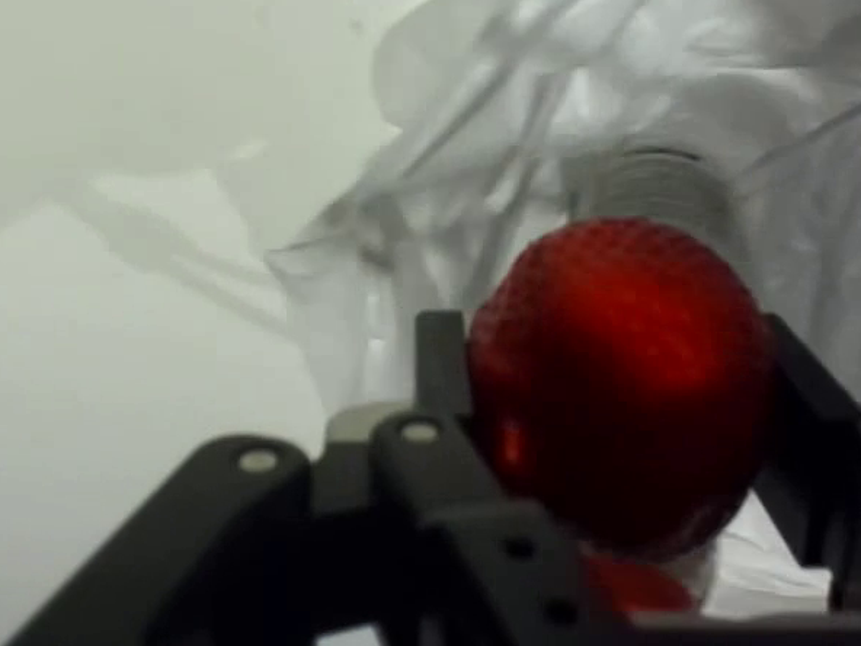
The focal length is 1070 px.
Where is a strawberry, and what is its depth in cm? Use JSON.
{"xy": [618, 338], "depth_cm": 14.2}
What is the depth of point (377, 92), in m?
0.307
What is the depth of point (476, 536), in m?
0.098
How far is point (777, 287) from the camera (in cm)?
29.7
